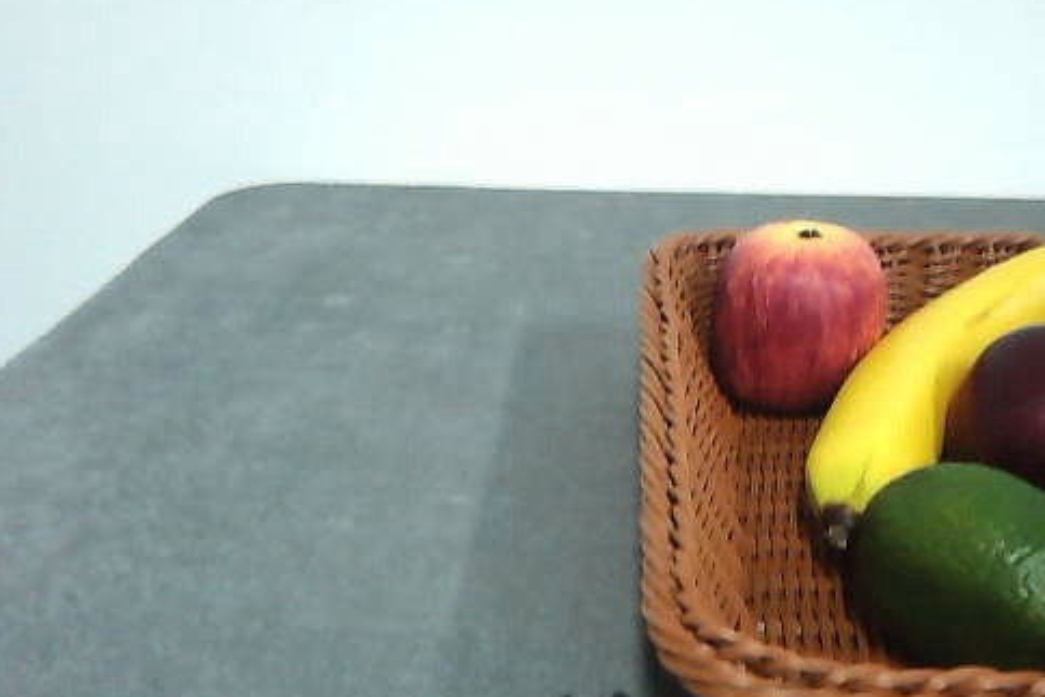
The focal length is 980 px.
Judging from the image, how far is the banana at (946,359) from the wicker basket at (691,577)? -> Approx. 17.6 centimetres
What's the distance to the wicker basket from the camera position? -> Approx. 23.6 centimetres
I'm curious how wide the red apple is. -> Approx. 6.8 centimetres
What's the camera's distance to the red apple? -> Approx. 37.5 centimetres
Determine the distance from the dull dark-green avocado at (1005,572) to the red apple at (795,313). -> Approx. 15.3 centimetres
Which one is more distant from the lens: the dull dark-green avocado or the banana? -> The banana
